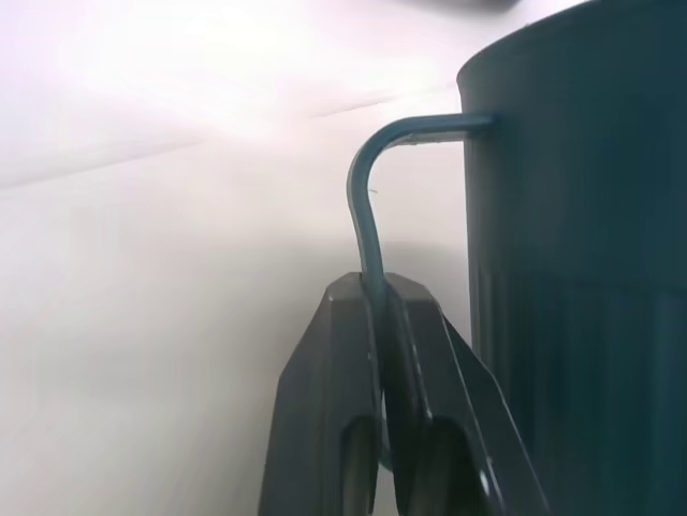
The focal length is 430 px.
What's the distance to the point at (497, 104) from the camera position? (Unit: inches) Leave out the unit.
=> 3.3
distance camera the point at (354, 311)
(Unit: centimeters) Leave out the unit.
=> 7.1
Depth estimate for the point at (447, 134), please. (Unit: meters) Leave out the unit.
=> 0.089
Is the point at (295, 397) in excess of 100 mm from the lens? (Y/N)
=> N.
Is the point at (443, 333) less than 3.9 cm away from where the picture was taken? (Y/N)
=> N.
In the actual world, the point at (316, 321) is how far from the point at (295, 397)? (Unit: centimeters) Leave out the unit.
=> 1.5
